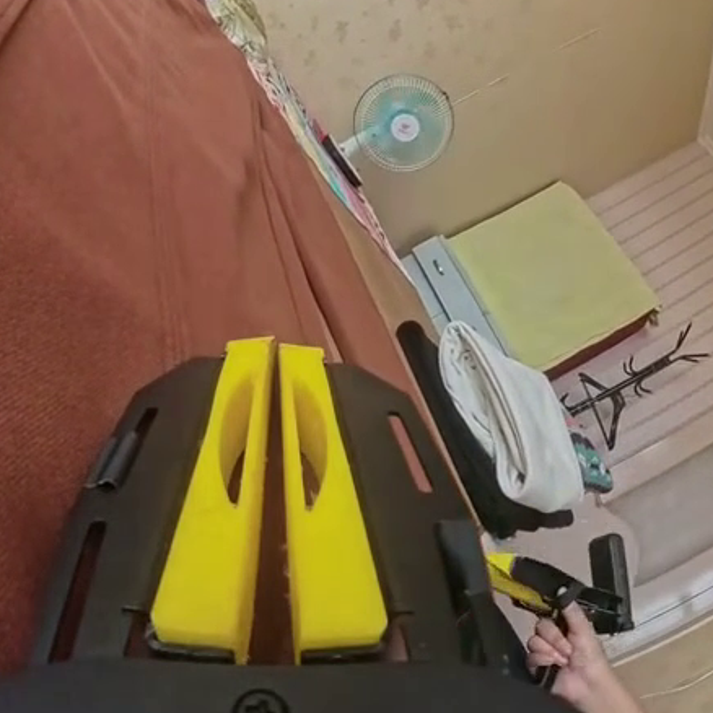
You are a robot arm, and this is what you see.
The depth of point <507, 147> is 275 cm.
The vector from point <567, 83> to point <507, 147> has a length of 57 cm.
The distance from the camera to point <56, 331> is 13 cm.
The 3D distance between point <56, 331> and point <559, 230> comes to 344 cm.
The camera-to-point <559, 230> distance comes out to 307 cm.
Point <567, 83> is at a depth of 237 cm.
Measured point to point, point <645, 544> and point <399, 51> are 335 cm apart.
